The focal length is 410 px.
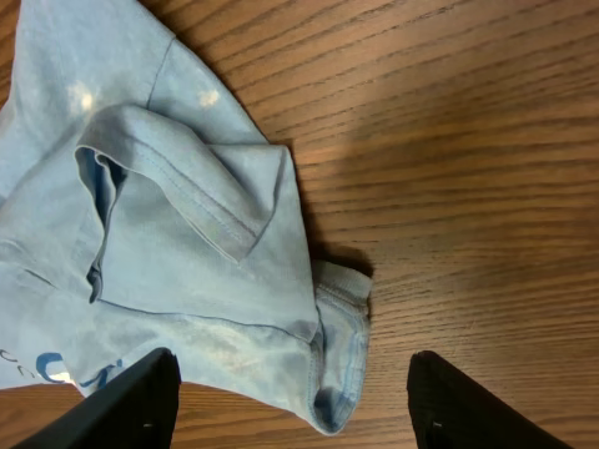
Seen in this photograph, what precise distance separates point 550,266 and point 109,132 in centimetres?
21.3

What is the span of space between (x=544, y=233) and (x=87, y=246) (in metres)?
0.222

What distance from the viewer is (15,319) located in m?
0.262

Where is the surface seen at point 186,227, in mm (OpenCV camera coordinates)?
(-55, 2, 195)

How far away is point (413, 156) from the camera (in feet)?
0.618

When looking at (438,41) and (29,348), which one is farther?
(29,348)

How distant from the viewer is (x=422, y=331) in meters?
0.218

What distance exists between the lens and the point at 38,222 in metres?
0.216

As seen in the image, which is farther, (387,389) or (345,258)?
(387,389)

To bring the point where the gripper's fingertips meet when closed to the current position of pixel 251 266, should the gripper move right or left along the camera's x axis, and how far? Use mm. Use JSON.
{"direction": "left", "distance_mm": 21}

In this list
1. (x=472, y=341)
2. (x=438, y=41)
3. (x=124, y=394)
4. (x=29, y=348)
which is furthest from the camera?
(x=29, y=348)

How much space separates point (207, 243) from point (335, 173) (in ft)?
0.232

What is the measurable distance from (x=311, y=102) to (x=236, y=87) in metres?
0.038

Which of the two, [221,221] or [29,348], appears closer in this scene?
[221,221]

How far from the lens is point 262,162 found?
19.3cm

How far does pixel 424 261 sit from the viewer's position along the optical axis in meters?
0.205

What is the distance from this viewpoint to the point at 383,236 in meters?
0.205

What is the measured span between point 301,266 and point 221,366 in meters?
0.082

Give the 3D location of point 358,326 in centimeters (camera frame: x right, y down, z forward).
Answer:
(3.0, 5.2, 20.8)

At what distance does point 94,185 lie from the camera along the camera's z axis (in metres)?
0.192

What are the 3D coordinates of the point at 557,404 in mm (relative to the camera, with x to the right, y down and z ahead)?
(136, 95, 214)

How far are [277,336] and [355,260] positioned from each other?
57 millimetres

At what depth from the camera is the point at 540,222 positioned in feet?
0.604

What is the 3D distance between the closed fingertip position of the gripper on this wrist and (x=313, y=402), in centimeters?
13.7

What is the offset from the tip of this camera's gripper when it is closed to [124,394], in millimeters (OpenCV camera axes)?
(-28, -5, -27)

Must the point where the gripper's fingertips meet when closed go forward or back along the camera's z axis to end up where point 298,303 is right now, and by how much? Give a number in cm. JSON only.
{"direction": "forward", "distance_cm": 10.7}

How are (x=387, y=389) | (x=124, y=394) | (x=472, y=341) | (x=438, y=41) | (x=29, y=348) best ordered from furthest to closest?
(x=29, y=348) → (x=387, y=389) → (x=472, y=341) → (x=438, y=41) → (x=124, y=394)
